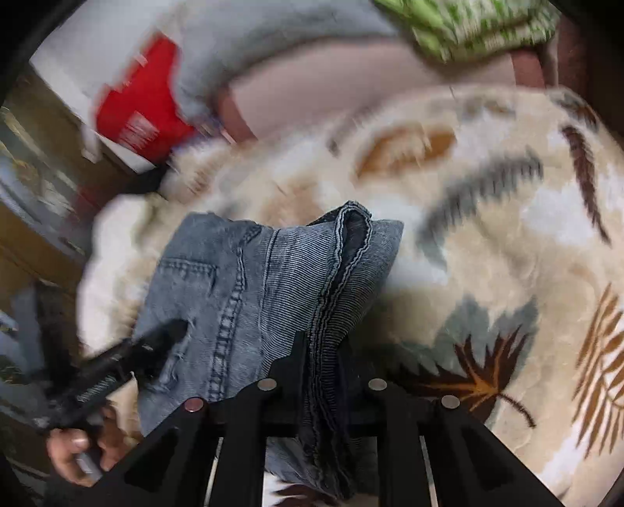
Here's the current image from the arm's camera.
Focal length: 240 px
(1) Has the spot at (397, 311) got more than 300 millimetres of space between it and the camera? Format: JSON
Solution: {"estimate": false}
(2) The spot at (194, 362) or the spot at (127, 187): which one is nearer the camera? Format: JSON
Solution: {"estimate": "spot at (194, 362)"}
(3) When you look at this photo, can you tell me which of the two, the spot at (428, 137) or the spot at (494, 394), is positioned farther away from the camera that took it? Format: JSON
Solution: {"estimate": "spot at (428, 137)"}
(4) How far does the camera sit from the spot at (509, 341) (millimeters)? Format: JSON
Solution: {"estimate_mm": 126}
